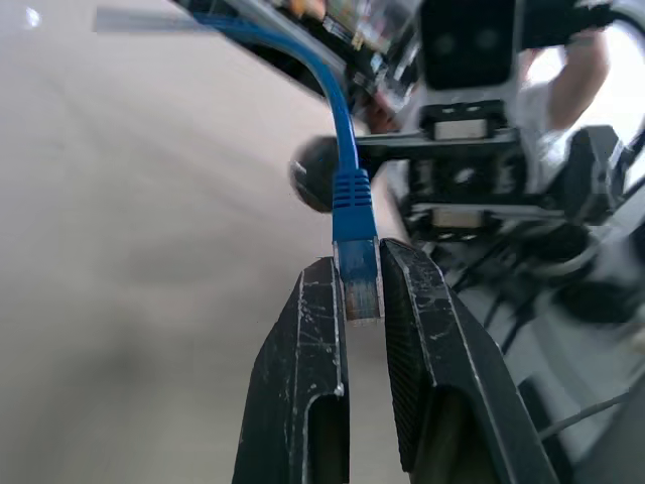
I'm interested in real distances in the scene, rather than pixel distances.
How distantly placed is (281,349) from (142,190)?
0.581 ft

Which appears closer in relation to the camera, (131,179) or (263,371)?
(263,371)

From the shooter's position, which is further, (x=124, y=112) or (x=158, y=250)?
(x=124, y=112)

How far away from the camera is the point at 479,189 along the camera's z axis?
0.559 feet

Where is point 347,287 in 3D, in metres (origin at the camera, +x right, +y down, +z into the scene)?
(0.006, 0.010, 0.091)

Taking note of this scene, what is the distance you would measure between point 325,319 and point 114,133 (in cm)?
21.9

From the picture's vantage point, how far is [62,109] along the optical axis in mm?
221

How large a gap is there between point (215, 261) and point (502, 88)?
0.152m

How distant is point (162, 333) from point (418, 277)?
4.55 inches

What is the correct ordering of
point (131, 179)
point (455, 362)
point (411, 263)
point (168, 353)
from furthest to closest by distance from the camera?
point (131, 179), point (168, 353), point (411, 263), point (455, 362)

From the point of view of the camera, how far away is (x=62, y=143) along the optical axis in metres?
0.201

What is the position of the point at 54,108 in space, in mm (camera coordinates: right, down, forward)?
(-147, -74, 218)

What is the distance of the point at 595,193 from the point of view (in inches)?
6.36

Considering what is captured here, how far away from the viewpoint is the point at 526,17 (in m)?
0.156

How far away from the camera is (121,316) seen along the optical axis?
5.93 inches

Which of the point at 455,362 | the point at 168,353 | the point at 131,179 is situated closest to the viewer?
the point at 455,362

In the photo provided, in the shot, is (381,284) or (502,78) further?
(502,78)

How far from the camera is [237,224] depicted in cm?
23.8

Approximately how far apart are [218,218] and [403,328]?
18.0 centimetres

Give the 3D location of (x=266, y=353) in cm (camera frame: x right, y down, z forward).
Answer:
(-0.9, 1.8, 6.6)

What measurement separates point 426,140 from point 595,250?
23.3 cm

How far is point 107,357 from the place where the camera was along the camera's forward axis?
13.6cm

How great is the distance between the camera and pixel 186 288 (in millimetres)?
178
